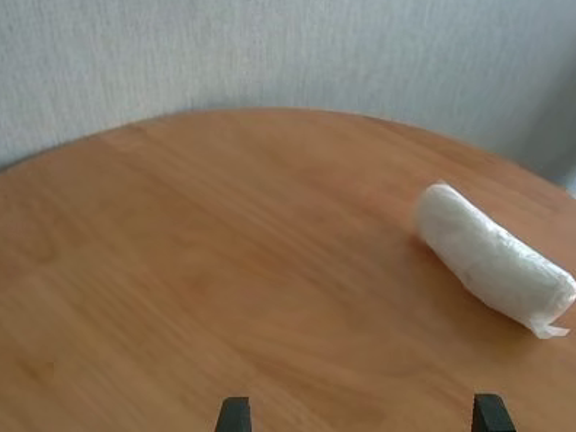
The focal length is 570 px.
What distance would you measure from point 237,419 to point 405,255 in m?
0.283

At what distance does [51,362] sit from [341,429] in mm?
175

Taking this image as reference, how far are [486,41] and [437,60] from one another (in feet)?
0.294

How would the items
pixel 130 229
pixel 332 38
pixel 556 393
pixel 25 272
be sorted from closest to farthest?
pixel 556 393
pixel 25 272
pixel 130 229
pixel 332 38

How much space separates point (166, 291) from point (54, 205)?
126mm

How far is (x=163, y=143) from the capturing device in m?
0.508

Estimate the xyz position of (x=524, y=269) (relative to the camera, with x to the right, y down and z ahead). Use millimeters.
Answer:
(149, 34, 348)

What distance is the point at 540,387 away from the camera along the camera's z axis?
0.335 meters

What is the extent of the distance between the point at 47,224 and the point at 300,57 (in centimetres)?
30.4

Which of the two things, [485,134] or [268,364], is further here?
[485,134]

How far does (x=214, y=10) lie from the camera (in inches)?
20.13

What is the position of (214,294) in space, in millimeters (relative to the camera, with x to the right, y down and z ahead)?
(-49, 53, 384)

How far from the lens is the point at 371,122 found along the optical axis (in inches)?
21.46

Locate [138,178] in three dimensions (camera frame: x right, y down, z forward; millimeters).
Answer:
(-120, -30, 472)

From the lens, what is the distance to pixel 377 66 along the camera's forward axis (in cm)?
66.9

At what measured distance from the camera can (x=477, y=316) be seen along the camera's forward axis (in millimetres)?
376

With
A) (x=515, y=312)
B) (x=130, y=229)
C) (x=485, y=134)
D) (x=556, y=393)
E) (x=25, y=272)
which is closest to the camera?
(x=556, y=393)

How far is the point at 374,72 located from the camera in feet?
2.208

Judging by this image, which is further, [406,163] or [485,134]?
[485,134]

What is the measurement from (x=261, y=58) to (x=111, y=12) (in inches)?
6.09

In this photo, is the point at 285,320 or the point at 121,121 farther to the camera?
the point at 121,121

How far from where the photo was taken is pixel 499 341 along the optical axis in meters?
0.361

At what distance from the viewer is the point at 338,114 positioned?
55.3 cm
